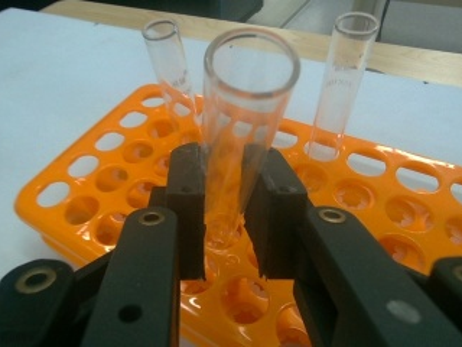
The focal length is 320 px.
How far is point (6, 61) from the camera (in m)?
0.386
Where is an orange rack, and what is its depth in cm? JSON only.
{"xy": [426, 203], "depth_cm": 13.7}
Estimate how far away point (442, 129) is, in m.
0.232
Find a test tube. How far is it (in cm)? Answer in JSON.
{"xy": [357, 25], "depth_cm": 11.3}
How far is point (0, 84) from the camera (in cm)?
35.0
